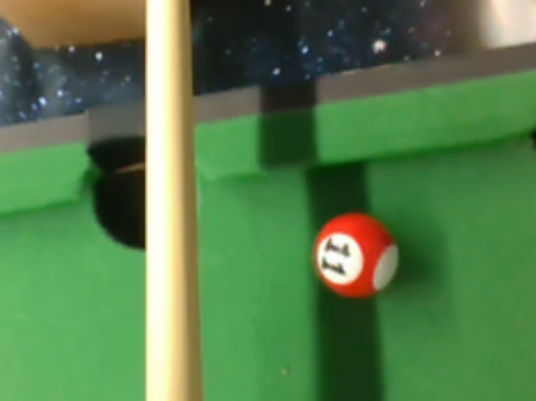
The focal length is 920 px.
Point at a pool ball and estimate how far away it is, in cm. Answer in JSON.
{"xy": [354, 242], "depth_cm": 26.8}
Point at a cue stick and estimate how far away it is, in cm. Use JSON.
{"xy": [172, 334], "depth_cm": 17.6}
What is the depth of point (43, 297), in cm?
30.7
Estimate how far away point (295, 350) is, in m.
0.290
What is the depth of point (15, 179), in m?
0.297
